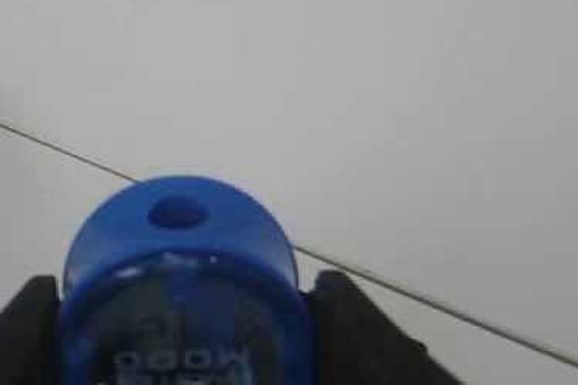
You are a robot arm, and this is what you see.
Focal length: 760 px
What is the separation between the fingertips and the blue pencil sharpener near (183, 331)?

17 mm

